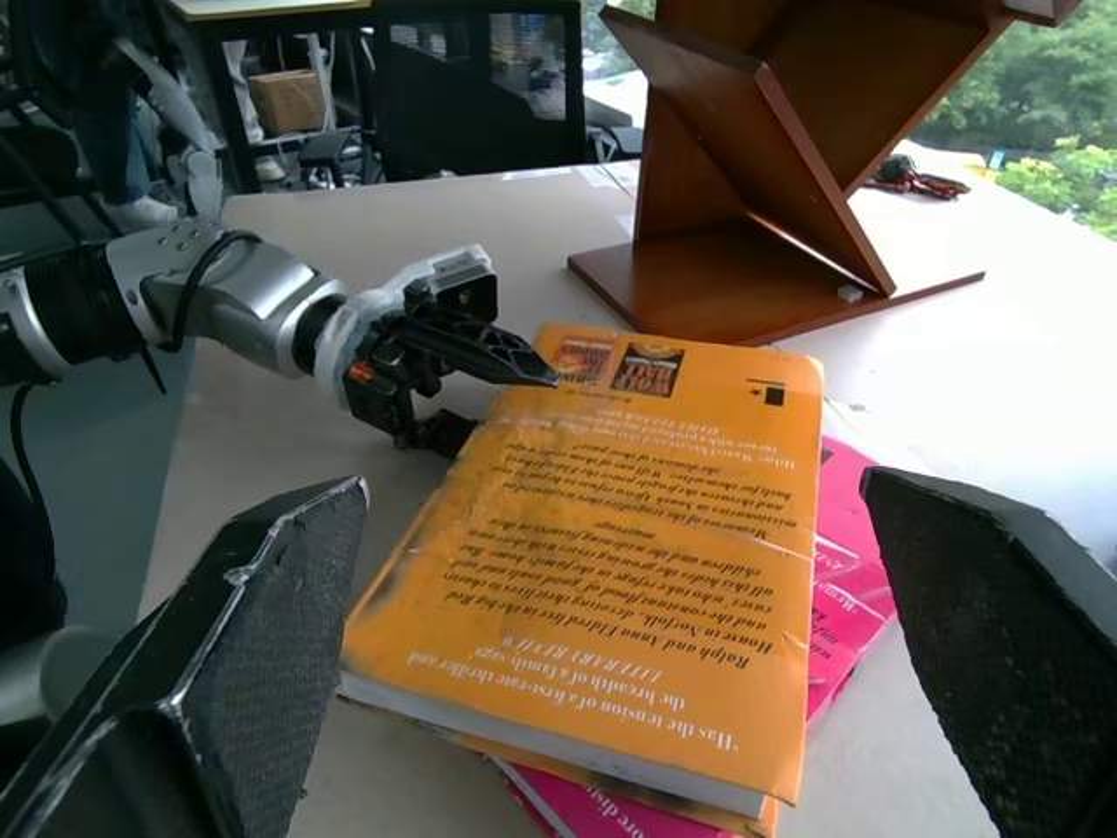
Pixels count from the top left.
Can you tell how far the book located at (590, 603) is from the camera (centimeters)? No need to be exact. From where the picture was taken, the book located at (590, 603) is about 22 cm away.
Tell me if the book located at (590, 603) would slide into a 9 cm opening without touching the sides. no
